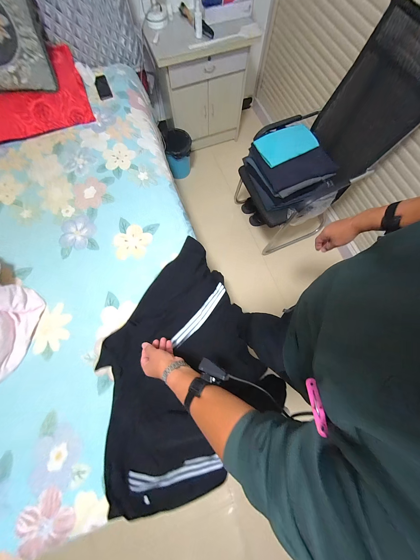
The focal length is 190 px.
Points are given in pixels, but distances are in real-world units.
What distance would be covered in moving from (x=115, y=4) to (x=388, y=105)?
1.472 metres

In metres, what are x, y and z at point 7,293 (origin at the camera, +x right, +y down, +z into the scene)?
(-0.775, 0.053, 0.732)

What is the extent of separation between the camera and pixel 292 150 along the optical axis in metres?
1.012

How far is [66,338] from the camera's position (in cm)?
76.4

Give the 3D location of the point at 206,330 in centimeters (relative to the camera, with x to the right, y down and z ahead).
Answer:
(-1.3, 18.8, 71.4)

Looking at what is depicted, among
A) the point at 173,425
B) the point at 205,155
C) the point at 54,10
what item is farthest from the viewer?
the point at 205,155

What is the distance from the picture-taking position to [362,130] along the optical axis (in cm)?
98.9

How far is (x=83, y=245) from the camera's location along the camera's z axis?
0.868m

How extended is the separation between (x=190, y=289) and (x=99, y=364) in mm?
427

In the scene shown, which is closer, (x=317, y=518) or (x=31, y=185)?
(x=317, y=518)

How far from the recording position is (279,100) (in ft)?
5.115

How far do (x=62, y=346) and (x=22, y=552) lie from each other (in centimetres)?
56.8

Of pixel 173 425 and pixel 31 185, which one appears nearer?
pixel 173 425

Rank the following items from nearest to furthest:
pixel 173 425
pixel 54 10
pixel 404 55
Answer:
pixel 173 425
pixel 404 55
pixel 54 10

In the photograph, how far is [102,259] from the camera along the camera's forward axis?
0.840 metres

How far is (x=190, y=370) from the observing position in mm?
478

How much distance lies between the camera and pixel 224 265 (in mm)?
1416

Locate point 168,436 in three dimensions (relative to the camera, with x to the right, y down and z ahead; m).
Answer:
(-0.121, 0.457, 0.558)

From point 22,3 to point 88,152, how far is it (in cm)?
64.7

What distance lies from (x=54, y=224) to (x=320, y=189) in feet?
4.426

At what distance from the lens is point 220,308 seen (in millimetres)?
781

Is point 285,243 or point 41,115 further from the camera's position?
point 285,243

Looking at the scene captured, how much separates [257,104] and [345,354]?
2101 millimetres
